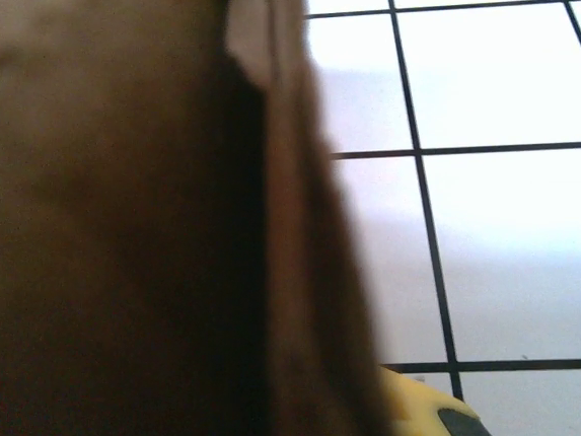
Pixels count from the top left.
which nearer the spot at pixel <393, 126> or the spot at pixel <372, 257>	spot at pixel <372, 257>
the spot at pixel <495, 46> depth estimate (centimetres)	22.3
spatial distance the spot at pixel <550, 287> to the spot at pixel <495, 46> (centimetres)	13.7
